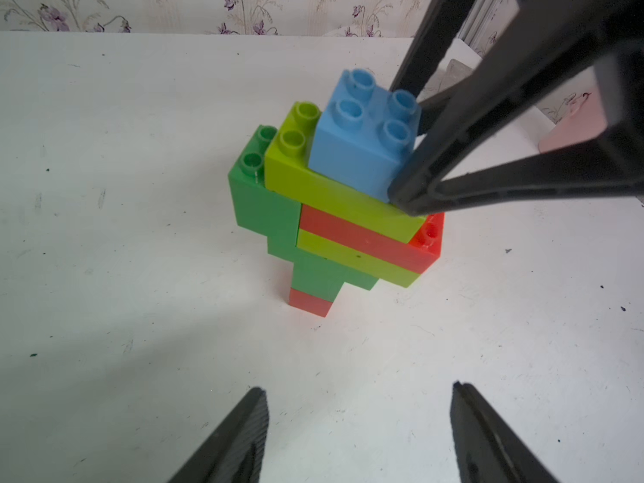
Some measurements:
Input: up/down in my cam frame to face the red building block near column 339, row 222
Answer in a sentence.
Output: To point right at the red building block near column 339, row 222, the image-frame shift for the gripper is up.
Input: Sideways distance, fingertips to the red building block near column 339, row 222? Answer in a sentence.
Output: Laterally, the red building block near column 339, row 222 lies away from the gripper tips by 10 millimetres to the left.
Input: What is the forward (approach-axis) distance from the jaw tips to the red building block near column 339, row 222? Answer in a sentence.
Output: In the gripper's forward direction, the gap from the tips to the red building block near column 339, row 222 measures 43 millimetres.
